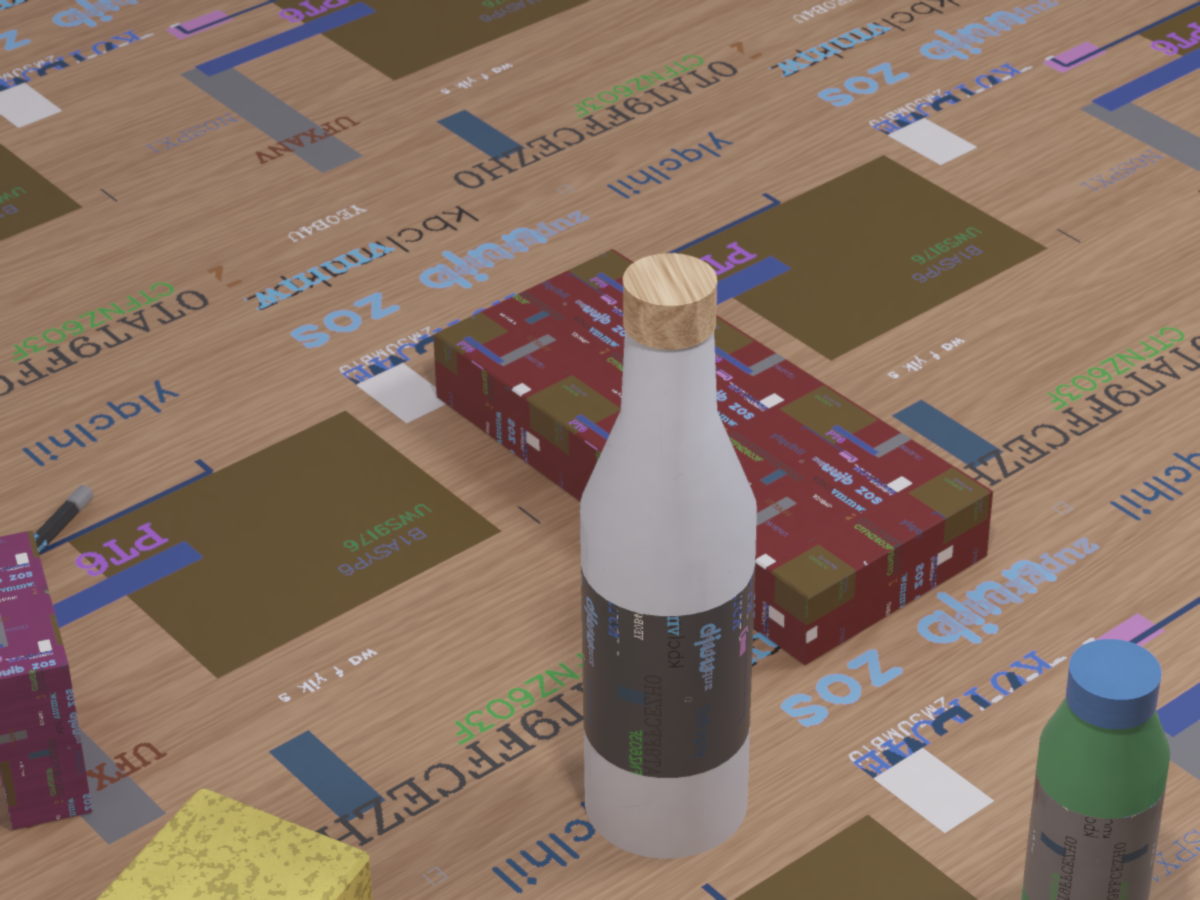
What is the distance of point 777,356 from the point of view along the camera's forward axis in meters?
1.218

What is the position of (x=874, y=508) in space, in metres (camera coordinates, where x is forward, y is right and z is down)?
(1.135, 0.109, 0.023)

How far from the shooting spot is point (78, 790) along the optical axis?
1.043 meters

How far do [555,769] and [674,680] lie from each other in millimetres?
107

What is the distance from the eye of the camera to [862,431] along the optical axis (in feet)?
3.856

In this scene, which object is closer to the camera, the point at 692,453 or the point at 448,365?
the point at 692,453

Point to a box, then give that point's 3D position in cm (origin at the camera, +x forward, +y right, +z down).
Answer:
(789,434), at (117.4, 7.8, -0.6)

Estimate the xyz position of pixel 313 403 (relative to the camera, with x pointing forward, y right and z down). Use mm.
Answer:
(1254, -126, -20)

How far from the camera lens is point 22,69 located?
4.887ft

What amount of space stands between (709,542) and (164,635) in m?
0.280

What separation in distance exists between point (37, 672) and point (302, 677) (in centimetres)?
13.4

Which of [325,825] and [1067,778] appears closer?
[1067,778]

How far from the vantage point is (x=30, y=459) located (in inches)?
48.15

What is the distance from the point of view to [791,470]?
115.5 cm

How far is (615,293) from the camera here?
125.7cm

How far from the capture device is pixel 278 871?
0.975 m

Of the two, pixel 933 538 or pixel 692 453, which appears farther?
pixel 933 538

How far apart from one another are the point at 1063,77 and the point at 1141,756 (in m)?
0.611
